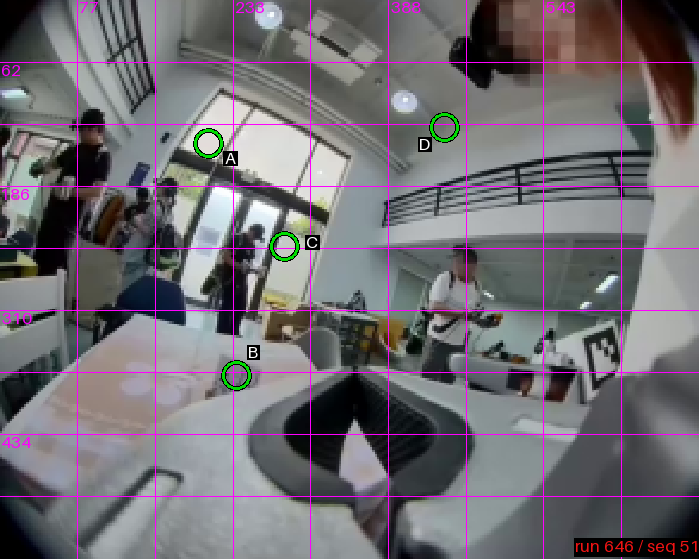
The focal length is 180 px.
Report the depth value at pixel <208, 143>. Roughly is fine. 2.6 meters
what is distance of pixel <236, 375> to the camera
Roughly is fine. 0.3 meters
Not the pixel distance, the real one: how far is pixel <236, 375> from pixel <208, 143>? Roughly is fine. 4.6 meters
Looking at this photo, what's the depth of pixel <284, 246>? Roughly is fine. 3.8 meters
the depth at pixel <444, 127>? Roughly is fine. 3.4 meters
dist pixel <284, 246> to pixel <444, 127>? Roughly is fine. 4.8 meters
